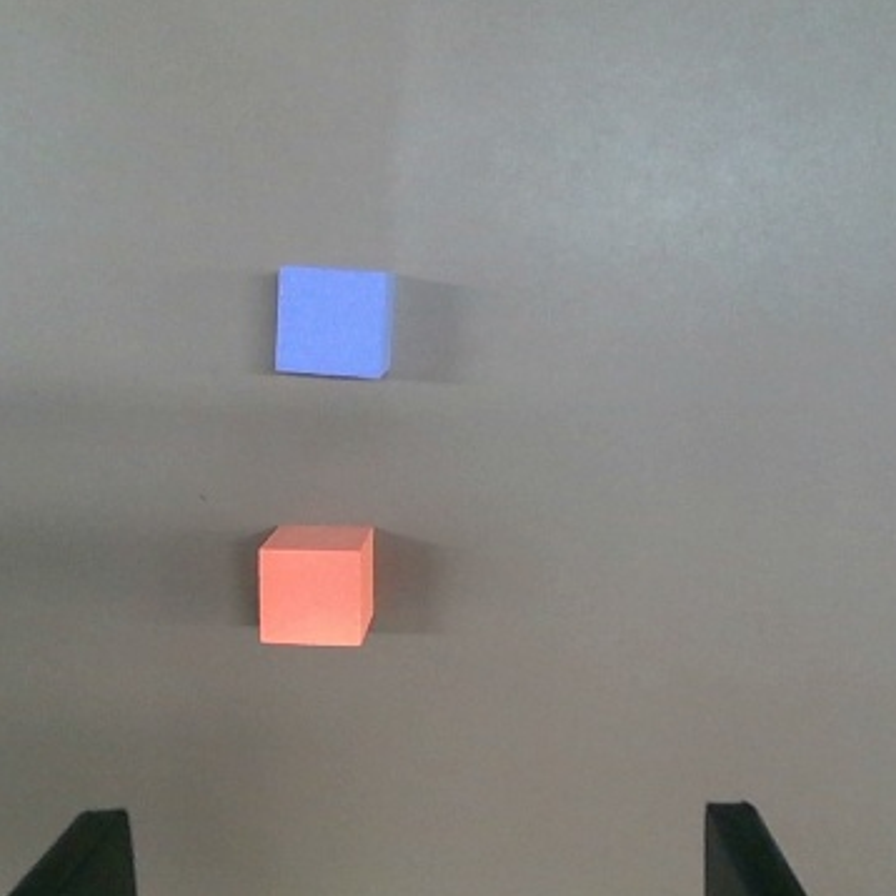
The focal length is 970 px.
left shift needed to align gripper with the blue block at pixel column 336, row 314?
yep

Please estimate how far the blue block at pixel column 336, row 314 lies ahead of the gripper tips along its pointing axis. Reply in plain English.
The approach-axis offset between the TCP and the blue block at pixel column 336, row 314 is 0.401 m.

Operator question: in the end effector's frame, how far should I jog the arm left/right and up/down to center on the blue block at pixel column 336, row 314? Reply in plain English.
The in-plane displacement from the gripper axis to the blue block at pixel column 336, row 314 amounts to 0.069 m left and 0.102 m up.

